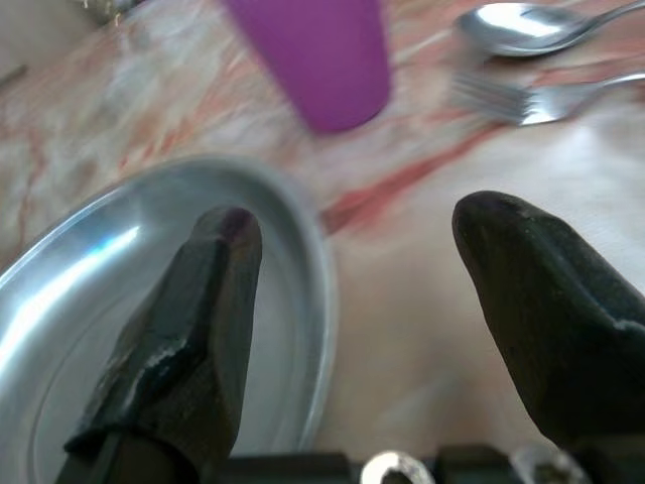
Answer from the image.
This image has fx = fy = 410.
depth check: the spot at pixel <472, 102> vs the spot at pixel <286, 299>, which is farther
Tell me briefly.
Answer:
The spot at pixel <472, 102>.
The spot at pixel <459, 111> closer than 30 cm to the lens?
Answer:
Yes
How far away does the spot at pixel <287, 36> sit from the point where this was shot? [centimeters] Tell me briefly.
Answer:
Somewhere near 16.8 cm.
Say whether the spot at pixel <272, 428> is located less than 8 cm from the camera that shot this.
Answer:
No
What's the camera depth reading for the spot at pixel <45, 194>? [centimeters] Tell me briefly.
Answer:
36.9 cm, roughly.
